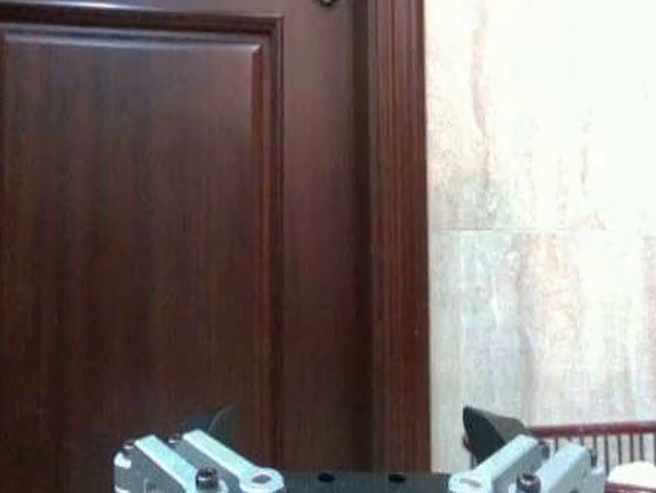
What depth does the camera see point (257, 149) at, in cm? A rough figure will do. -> 74 cm.
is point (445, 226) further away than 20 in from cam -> Yes.
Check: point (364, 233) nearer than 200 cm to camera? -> Yes.
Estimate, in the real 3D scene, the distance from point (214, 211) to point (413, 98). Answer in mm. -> 317 mm.
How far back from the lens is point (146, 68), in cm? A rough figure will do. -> 72 cm.
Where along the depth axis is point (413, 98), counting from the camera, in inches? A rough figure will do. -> 26 in.
